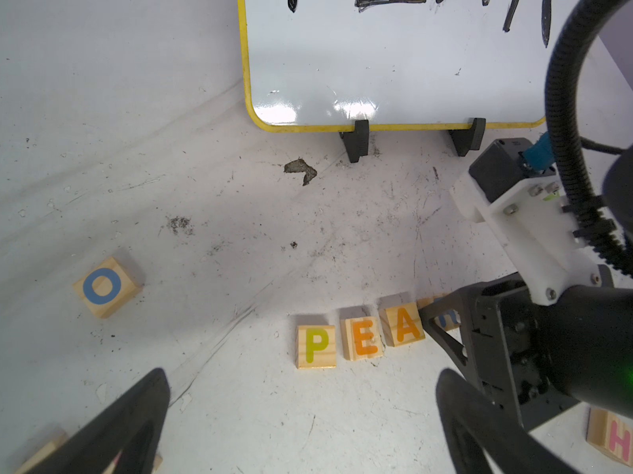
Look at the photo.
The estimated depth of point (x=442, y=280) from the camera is 268 millimeters.
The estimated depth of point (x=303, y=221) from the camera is 250 millimeters.
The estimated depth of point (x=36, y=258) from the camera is 191 millimeters.
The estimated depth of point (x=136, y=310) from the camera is 197 millimeters.
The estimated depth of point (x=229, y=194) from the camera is 240 millimeters.
